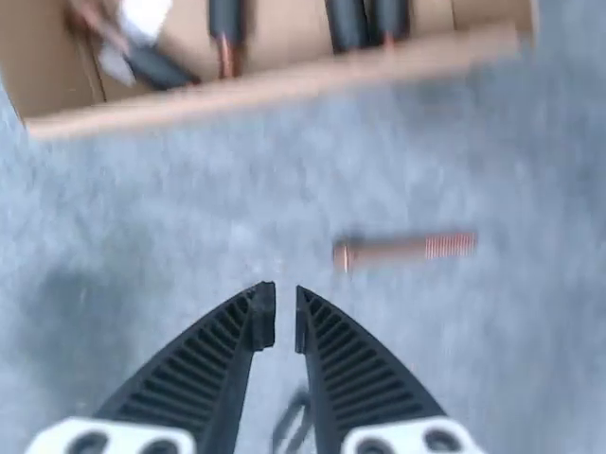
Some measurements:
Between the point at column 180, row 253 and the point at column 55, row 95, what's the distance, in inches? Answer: 3.8
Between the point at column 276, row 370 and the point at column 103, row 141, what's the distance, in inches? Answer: 6.3
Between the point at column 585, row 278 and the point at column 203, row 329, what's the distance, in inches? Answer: 8.3
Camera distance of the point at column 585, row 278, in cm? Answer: 22.8
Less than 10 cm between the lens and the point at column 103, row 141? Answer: no
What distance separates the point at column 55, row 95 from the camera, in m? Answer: 0.188
